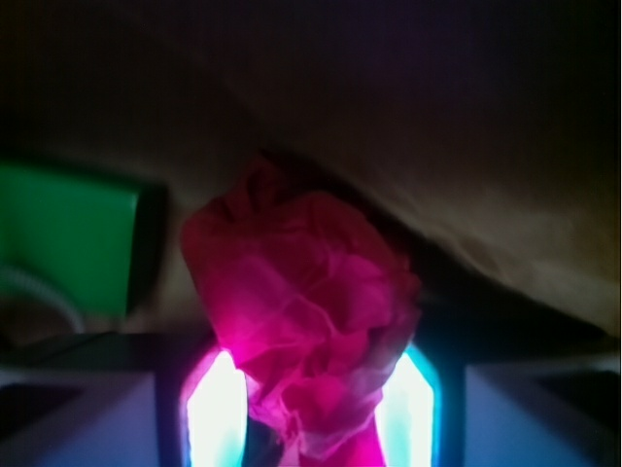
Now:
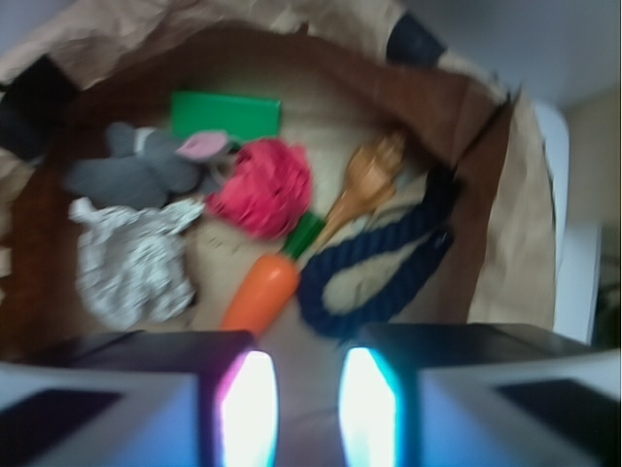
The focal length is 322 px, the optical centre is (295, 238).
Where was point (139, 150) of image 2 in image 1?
out of view
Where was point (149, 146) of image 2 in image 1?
out of view
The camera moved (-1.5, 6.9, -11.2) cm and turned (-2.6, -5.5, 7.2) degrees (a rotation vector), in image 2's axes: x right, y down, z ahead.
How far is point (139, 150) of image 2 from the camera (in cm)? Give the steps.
Match in image 1: out of view, so can't triangulate
Depth by eye ≈ 15.2 cm
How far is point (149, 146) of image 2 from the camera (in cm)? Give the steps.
Match in image 1: out of view, so can't triangulate
Depth by eye ≈ 15.3 cm
